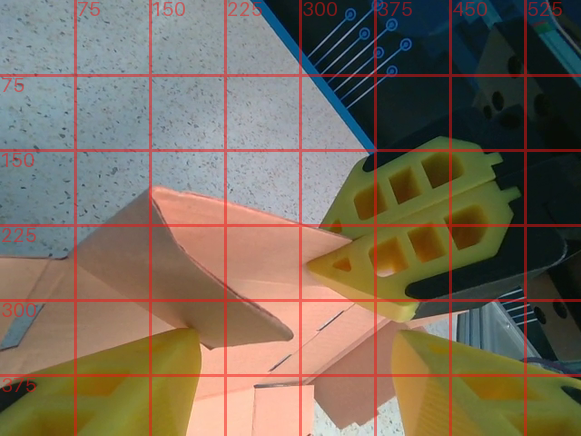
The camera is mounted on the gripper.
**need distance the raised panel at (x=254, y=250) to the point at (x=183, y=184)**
21 centimetres

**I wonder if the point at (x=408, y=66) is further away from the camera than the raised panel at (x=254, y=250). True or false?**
True

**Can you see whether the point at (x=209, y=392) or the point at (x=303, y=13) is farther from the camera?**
The point at (x=303, y=13)

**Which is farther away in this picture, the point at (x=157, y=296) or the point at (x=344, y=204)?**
The point at (x=344, y=204)

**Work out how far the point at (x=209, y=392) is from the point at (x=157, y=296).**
14 centimetres

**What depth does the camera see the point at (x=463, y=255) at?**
10 centimetres

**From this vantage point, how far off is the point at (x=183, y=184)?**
29 centimetres

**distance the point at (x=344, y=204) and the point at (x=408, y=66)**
52 centimetres

